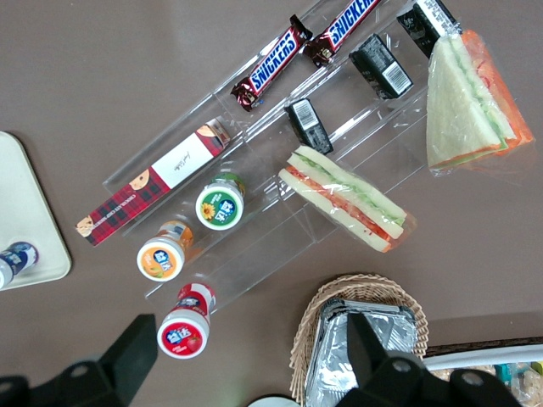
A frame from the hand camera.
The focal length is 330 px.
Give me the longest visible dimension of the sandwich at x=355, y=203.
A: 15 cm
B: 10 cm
A
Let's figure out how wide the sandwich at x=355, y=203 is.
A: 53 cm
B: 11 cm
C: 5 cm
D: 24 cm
C
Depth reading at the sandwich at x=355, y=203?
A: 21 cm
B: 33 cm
B
